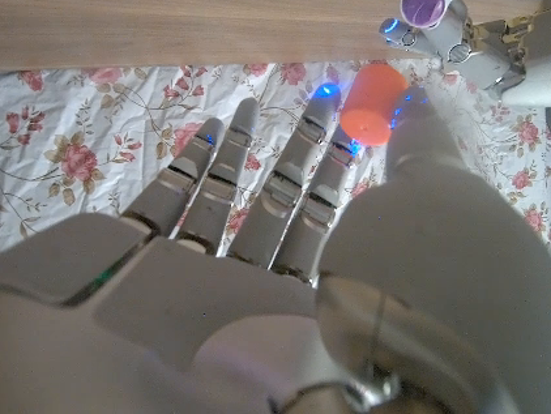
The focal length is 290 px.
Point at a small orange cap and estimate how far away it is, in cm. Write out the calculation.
Position in the image: (372, 103)
Endpoints: (359, 141), (387, 63)
Size in pixels = √((387 - 359)² + (141 - 63)²) = 83 px
Physical size ≈ 3.5 cm
Distance from the camera = focal length · physical size / size in pixels = 290 · 3.5 / 83 = 12.2 cm
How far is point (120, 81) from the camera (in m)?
0.525
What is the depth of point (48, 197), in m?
0.488
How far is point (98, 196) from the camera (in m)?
0.511
